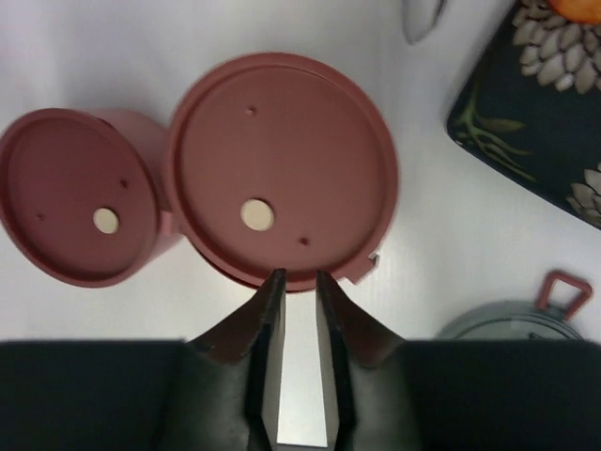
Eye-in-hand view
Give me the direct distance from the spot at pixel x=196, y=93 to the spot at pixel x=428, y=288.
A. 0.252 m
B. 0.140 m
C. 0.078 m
A.
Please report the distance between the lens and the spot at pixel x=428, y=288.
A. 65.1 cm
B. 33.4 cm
B.
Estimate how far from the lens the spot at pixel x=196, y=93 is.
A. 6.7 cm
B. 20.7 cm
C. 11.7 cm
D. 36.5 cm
B.
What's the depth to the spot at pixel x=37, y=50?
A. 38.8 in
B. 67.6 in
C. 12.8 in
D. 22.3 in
C.
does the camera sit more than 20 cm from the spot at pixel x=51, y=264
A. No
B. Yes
B.
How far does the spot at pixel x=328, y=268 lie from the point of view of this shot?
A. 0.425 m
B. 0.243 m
B.
